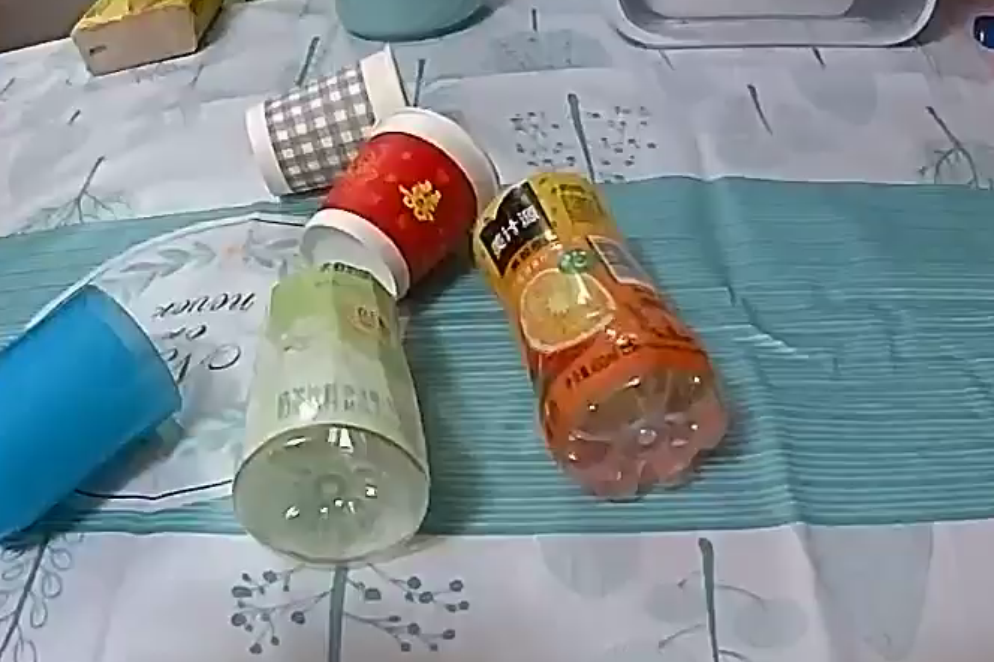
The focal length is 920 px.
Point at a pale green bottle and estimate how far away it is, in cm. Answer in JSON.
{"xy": [334, 477], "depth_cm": 29.5}
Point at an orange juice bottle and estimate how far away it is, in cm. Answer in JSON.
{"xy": [624, 382], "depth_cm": 28.6}
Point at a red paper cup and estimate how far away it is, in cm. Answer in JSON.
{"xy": [409, 199], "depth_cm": 38.7}
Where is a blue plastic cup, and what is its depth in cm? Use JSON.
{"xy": [59, 402], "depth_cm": 33.5}
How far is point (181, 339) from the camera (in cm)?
42.5
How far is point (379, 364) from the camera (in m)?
0.312
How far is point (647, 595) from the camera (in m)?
0.298
